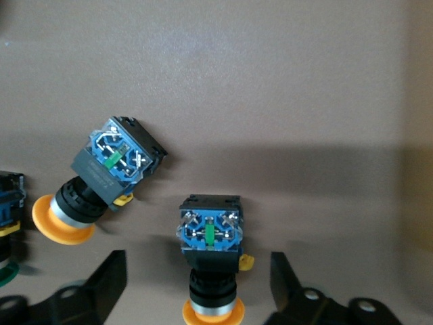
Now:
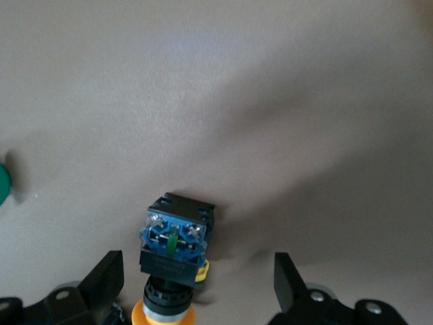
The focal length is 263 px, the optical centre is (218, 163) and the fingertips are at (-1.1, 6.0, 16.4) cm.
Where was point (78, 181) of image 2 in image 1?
[59, 57]
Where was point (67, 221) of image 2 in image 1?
[24, 87]
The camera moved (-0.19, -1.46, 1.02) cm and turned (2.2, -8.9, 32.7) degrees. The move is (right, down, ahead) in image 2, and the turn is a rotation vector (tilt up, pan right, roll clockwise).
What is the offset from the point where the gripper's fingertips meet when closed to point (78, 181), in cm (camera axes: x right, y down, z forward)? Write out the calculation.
Match in image 1: (59, 57)
Lens distortion: small
With the camera's turn undone = (59, 57) rotated by (-2.2, 8.9, -32.7) degrees = (84, 158)
Parallax in y = 158 - 181 = -23 px
Pixels from centre = 158 - 163 = -5 px
Depth = (focal length * move down - pixels from centre * move ahead) / parallax = (263 * (-1.46) - (-5) * 1.02) / (-23) = (-383.98 - (-5.1)) / (-23) = -378.88 / (-23) = 16.5 cm
Right of the camera = (x - centre x) * depth / focal length = (78 - 218) * 16.5 / 263 = -8.8 cm
Down from the camera = (y - centre y) * depth / focal length = (181 - 163) * 16.5 / 263 = 1.1 cm
From the fingertips = (right, down, depth) - fingertips = (-8.8, 1.1, 16.5) - (-1.1, 6.0, 16.4) = (-7.7, -4.9, 0.1) cm
Would the fingertips close on that exact spot? no
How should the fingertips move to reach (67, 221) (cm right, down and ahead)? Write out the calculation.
Match in image 1: (24, 87)
Lens distortion: small
With the camera's turn undone = (24, 87) rotated by (-2.2, 8.9, -32.7) degrees = (74, 198)
Parallax in y = 198 - 221 = -23 px
Pixels from centre = 198 - 163 = 35 px
Depth = (focal length * move down - pixels from centre * move ahead) / parallax = (263 * (-1.46) - 35 * 1.02) / (-23) = (-383.98 - 35.7) / (-23) = -419.68 / (-23) = 18.2 cm
Right of the camera = (x - centre x) * depth / focal length = (67 - 218) * 18.2 / 263 = -10.4 cm
Down from the camera = (y - centre y) * depth / focal length = (221 - 163) * 18.2 / 263 = 4.0 cm
From the fingertips = (right, down, depth) - fingertips = (-10.4, 4.0, 18.2) - (-1.1, 6.0, 16.4) = (-9.3, -2.0, 1.8) cm
Would the fingertips close on that exact spot? no
